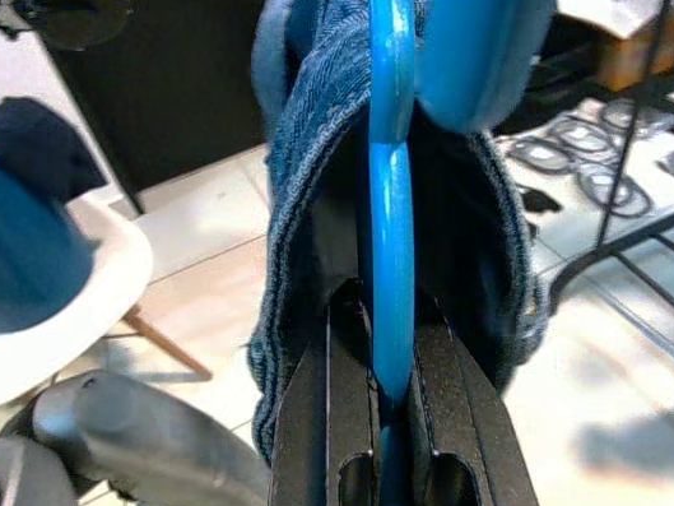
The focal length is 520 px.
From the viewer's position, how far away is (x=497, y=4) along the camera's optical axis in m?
0.077

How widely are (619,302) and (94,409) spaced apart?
1.129 m

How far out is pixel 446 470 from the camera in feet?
0.219

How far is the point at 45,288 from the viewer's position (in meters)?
0.890

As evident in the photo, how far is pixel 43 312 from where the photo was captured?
90.7 centimetres

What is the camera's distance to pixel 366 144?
90 mm

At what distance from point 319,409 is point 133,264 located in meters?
0.946

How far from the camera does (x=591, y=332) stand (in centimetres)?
112.7

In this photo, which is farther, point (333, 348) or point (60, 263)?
point (60, 263)

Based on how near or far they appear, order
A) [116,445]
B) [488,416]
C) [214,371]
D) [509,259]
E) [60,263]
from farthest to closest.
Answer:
[214,371] > [60,263] > [116,445] > [509,259] > [488,416]

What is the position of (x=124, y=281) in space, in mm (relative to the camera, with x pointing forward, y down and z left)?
(929, 50, 383)

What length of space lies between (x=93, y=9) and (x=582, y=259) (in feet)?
3.433

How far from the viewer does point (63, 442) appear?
390 millimetres

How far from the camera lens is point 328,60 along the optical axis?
0.103 meters

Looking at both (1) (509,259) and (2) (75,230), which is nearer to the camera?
(1) (509,259)

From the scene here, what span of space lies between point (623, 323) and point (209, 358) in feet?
3.113

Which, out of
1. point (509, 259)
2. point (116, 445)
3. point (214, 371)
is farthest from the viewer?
point (214, 371)

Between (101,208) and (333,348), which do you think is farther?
(101,208)

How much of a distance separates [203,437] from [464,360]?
17.28 inches

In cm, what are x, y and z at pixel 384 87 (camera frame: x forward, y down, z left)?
(7.6, -2.5, -0.7)

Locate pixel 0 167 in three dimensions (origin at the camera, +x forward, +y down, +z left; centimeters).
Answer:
(80.7, -13.6, 53.4)

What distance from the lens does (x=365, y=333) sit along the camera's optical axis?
0.272 ft

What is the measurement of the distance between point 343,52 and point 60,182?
2.892ft
